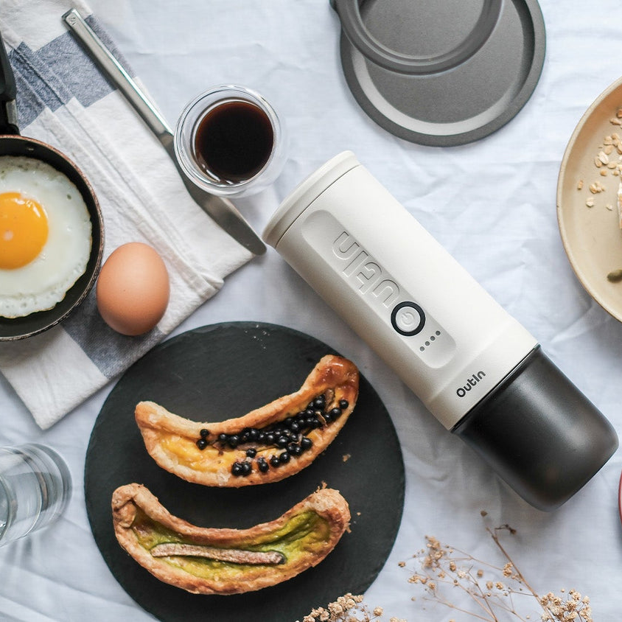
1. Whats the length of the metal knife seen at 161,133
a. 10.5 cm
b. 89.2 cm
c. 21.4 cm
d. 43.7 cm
c.
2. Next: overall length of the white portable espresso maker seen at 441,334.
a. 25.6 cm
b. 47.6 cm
a.
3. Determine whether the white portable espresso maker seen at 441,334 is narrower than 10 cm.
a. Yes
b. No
a.
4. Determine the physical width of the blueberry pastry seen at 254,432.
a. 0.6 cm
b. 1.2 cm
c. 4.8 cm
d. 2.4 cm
c.
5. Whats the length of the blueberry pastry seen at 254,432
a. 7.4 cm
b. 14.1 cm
b.
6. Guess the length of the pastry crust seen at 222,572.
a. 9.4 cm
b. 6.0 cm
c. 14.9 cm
c.
